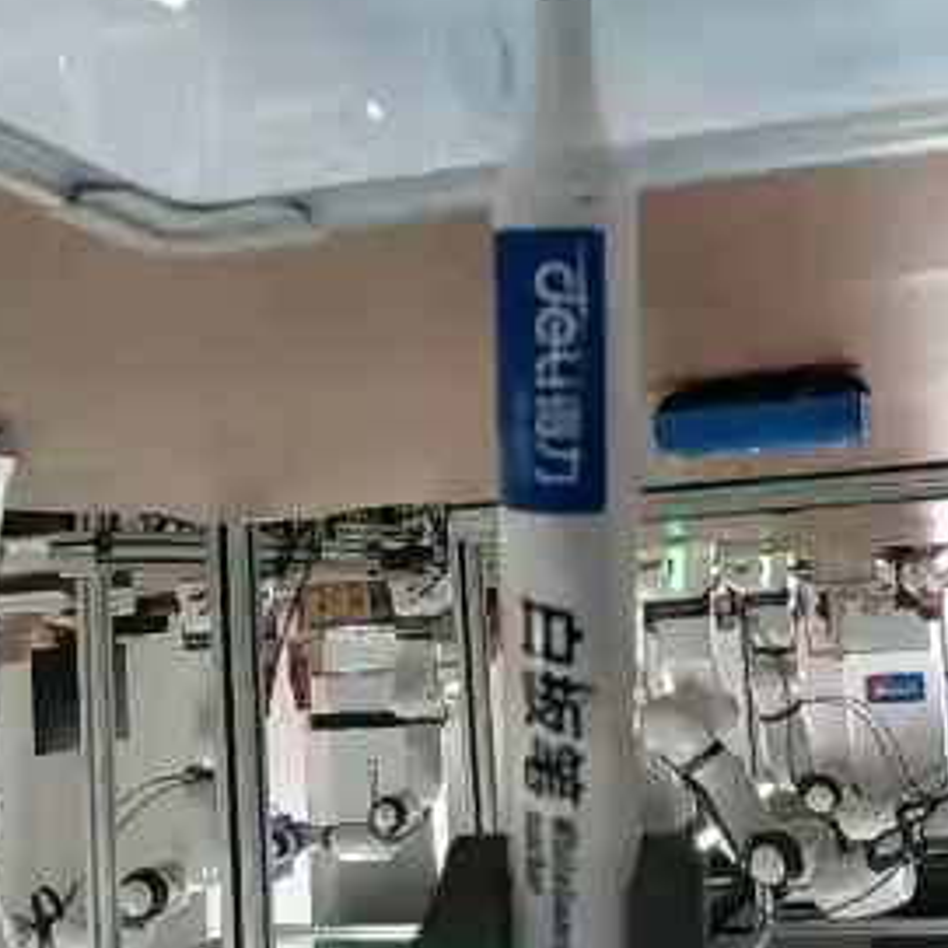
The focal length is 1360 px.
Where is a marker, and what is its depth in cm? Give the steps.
Pixel: (564, 239)
Endpoints: (498, 569), (631, 567)
Span in the image = √((631 - 498)² + (569 - 567)²) = 133 px
Physical span ≈ 1.3 cm
Distance from the camera = focal length × physical span / span in the image = 1360 × 1.3 / 133 = 13.3 cm
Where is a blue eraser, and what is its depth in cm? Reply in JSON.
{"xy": [806, 411], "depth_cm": 66.2}
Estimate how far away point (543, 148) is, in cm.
12.8
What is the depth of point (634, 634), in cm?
13.8
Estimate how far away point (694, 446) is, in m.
0.70
